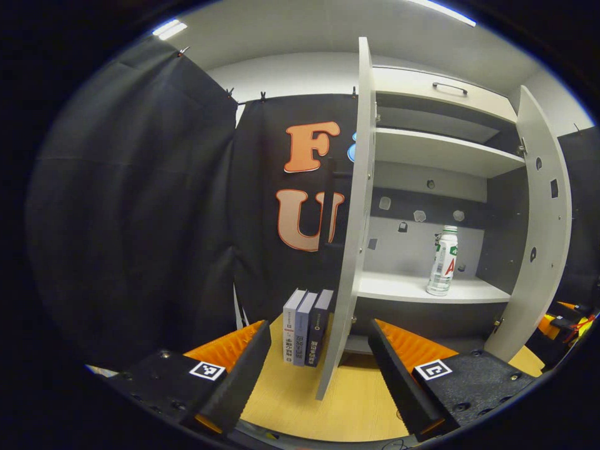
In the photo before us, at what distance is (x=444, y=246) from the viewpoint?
1.299 feet

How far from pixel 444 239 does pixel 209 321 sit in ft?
3.615

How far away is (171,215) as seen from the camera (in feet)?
2.296

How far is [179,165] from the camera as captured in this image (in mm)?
715

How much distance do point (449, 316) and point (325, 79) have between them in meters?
1.616

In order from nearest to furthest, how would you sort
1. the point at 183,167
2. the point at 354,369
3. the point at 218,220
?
the point at 354,369 → the point at 183,167 → the point at 218,220

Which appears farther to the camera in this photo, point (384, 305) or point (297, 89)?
point (297, 89)

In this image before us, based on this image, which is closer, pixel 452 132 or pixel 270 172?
pixel 452 132

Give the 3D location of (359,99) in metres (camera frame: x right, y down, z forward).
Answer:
(0.069, -0.181, 0.198)

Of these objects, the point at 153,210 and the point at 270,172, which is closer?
the point at 153,210

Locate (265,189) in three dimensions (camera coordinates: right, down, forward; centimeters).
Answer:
(-18.9, -21.5, 105.2)

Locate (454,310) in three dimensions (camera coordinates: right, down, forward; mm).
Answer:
(507, 327, 460)

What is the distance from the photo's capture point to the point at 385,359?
84mm

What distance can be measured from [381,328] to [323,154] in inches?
38.08

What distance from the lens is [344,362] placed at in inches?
19.65

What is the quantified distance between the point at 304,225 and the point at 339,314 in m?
0.779

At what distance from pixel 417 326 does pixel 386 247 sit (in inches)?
13.89

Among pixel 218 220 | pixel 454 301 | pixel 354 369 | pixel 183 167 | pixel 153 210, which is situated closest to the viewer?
pixel 454 301

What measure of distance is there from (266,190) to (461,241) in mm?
960

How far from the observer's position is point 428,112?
0.448 meters

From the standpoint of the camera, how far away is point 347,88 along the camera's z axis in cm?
97.3

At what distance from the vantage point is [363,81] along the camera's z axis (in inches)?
7.76

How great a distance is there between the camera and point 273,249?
3.414 ft
